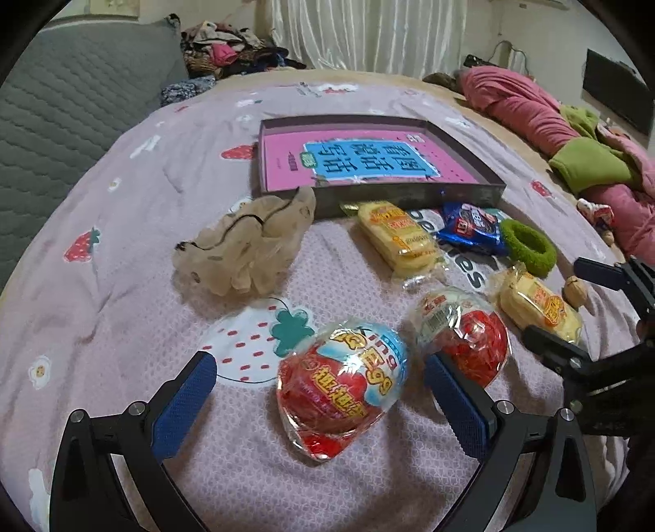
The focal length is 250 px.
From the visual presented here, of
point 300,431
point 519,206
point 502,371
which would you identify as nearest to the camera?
point 300,431

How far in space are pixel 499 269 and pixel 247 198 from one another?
0.258 meters

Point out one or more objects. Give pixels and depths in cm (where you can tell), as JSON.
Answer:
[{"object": "purple strawberry-print cover", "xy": [123, 205], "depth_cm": 23.9}, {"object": "grey quilted headboard", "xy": [62, 107]}, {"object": "blue cookie packet", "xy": [471, 231], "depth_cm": 19.7}, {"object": "green ring", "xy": [528, 246]}, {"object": "yellow cake packet", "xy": [540, 305], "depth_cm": 13.5}, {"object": "beige scrunchie", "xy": [246, 246], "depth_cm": 14.5}]

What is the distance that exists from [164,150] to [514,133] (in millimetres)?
1036

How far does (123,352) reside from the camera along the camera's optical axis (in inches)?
5.20

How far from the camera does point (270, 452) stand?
10.6cm

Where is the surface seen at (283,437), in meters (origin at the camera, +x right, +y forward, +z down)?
(-0.021, 0.112, 0.081)

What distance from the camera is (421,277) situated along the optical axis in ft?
0.603

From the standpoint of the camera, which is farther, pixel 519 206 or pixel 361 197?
pixel 519 206

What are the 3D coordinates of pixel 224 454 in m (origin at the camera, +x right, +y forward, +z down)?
(-0.052, 0.102, 0.091)

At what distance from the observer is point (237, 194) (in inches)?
9.90

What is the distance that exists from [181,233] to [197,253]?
0.094m

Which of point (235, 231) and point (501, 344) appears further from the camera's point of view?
point (235, 231)

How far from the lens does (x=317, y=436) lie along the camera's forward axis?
0.095 m

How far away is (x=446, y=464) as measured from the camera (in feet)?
0.320

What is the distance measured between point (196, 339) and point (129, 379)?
0.194 feet

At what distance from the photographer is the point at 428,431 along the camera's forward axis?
0.112 m

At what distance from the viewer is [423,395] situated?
126 mm
